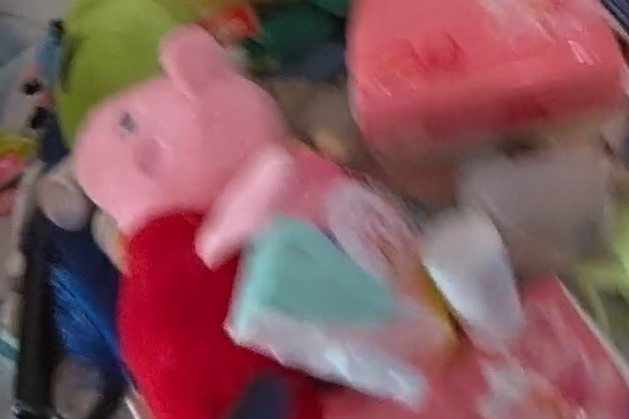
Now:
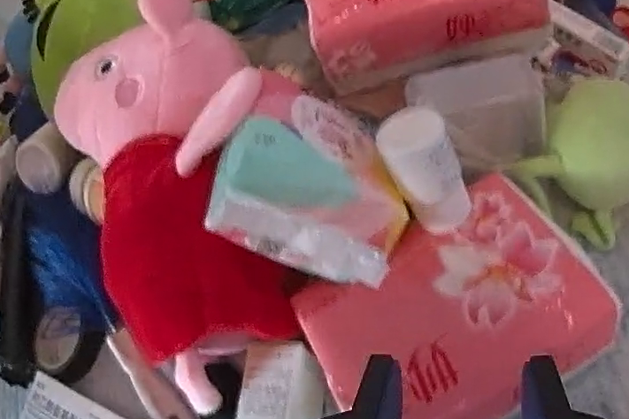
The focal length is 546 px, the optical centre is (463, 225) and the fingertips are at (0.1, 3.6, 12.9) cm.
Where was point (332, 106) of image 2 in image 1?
[374, 191]
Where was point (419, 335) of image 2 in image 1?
out of view
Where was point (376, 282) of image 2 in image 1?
[413, 403]
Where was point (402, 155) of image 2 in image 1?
[449, 271]
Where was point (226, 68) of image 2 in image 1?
[258, 138]
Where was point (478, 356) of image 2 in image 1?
out of view
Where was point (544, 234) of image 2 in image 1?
[598, 356]
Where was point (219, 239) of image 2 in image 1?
[243, 348]
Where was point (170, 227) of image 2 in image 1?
[191, 318]
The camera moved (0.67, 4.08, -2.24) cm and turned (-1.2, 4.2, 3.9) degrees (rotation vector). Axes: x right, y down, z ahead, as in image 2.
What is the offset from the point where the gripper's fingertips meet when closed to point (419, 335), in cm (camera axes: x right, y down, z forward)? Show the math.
Same point in image 1: out of view, so can't triangulate
Depth by eye: about 20.9 cm
Right of the camera = (x - centre x) * depth / focal length = (419 - 463) * 20.9 / 546 = -1.7 cm
Down from the camera = (y - centre y) * depth / focal length = (335 - 225) * 20.9 / 546 = 4.2 cm
Offset = (right, down, depth) - fingertips = (-1.7, 4.2, 20.9) - (0.1, 3.6, 12.9) = (-1.8, 0.6, 8.0) cm
Would the fingertips close on that exact spot? no
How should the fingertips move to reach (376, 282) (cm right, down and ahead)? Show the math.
Same point in image 1: (413, 403)
Lens distortion: small
Corrected for the turn = (413, 403) rotated by (1.2, -4.2, -3.9) degrees = (385, 396)
Parallax in y = 396 - 282 = 114 px
Pixels from centre = 396 - 225 = 171 px
Depth = (focal length * move down - pixels from centre * move ahead) / parallax = (546 * 4.08 - 171 * (-2.24)) / 114 = (2227.68 - (-383.04)) / 114 = 2610.72 / 114 = 22.9 cm
Right of the camera = (x - centre x) * depth / focal length = (376 - 463) * 22.9 / 546 = -3.6 cm
Down from the camera = (y - centre y) * depth / focal length = (282 - 225) * 22.9 / 546 = 2.4 cm
Offset = (right, down, depth) - fingertips = (-3.6, 2.4, 22.9) - (0.1, 3.6, 12.9) = (-3.7, -1.2, 10.0) cm
Would the fingertips close on that exact spot? no
